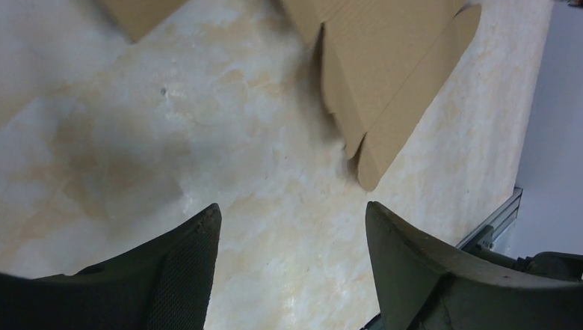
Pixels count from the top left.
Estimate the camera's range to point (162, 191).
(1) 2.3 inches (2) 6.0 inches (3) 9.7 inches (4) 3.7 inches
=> (2) 6.0 inches
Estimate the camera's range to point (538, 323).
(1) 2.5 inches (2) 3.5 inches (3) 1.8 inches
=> (3) 1.8 inches
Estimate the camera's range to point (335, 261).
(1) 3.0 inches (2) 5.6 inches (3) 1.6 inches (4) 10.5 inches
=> (4) 10.5 inches
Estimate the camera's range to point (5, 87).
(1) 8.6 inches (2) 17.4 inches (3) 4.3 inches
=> (3) 4.3 inches
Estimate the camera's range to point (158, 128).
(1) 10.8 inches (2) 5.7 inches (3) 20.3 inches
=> (2) 5.7 inches
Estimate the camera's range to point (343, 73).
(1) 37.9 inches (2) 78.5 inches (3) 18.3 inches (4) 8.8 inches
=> (4) 8.8 inches
